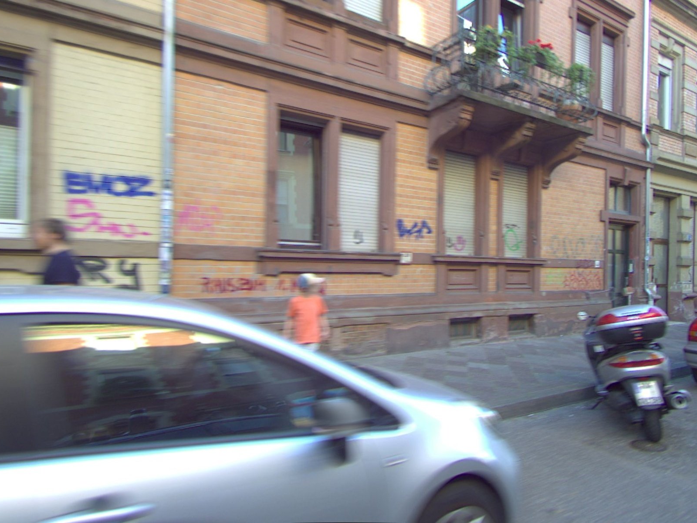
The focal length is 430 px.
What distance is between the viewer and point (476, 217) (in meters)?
8.09

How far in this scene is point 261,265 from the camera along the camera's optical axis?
5867mm

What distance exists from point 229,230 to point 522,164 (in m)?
6.34

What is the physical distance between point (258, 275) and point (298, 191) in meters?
1.72

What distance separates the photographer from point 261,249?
573cm

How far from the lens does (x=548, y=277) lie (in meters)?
9.17

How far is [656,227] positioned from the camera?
487 inches

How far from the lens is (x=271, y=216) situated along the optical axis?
5.85 meters

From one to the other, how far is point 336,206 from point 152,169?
2633mm

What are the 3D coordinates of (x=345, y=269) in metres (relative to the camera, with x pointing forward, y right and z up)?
(6.58, -0.05, -0.12)

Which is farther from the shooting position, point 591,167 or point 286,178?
point 591,167

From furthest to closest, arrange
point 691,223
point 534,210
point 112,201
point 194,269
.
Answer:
point 691,223 > point 534,210 > point 194,269 > point 112,201

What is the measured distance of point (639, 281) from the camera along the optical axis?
11.1m

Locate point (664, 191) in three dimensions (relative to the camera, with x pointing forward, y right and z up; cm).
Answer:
(1212, 893, 189)

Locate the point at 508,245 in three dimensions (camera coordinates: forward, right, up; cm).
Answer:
(875, 326, 31)

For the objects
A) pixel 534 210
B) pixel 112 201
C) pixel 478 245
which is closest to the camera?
pixel 112 201

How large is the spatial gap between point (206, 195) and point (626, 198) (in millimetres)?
10614

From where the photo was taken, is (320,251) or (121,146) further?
(320,251)

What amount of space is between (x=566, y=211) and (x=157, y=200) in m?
8.29

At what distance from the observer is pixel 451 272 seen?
774 centimetres

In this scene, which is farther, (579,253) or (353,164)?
(579,253)

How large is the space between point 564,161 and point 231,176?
7378 millimetres

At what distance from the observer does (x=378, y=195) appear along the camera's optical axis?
22.8ft
